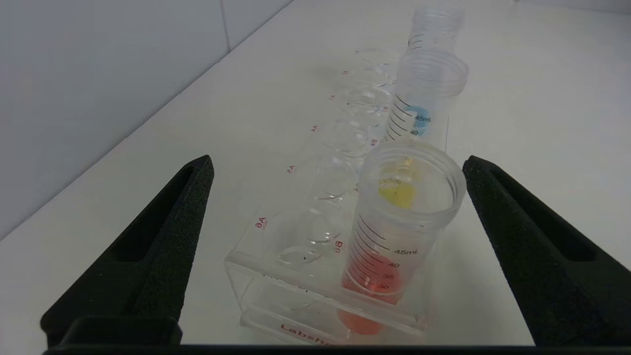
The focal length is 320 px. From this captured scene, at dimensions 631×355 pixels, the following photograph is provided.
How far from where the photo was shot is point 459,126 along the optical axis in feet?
1.05

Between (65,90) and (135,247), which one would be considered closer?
(135,247)

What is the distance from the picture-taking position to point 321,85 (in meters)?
0.37

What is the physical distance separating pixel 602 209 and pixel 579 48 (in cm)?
34.3

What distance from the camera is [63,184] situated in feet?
0.80

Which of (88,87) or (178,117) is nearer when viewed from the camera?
(88,87)

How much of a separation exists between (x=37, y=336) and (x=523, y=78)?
0.52m

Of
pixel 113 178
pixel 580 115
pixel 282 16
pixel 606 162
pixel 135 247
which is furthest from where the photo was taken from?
pixel 282 16

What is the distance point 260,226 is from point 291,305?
6.5 cm

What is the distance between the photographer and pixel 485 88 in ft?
1.24

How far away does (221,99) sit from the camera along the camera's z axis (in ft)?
1.11

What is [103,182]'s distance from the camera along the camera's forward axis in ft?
0.82

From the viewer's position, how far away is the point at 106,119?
26.4 centimetres

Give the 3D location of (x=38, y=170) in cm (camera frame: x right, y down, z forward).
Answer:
(-19.4, -0.3, 22.3)

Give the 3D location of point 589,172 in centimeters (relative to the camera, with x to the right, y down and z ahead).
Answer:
(24.7, -0.2, 28.1)

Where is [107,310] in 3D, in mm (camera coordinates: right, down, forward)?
(-40, 26, 61)

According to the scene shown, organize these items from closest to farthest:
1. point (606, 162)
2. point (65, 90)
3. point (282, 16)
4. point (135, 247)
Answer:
1. point (135, 247)
2. point (65, 90)
3. point (606, 162)
4. point (282, 16)

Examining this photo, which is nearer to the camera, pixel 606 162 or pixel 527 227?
pixel 527 227

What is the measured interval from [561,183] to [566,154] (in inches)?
1.81

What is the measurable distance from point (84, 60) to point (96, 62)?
1.1 centimetres

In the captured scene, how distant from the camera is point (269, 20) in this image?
488mm

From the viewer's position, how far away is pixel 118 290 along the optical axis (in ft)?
0.21

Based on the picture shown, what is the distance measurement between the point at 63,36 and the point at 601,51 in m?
0.65
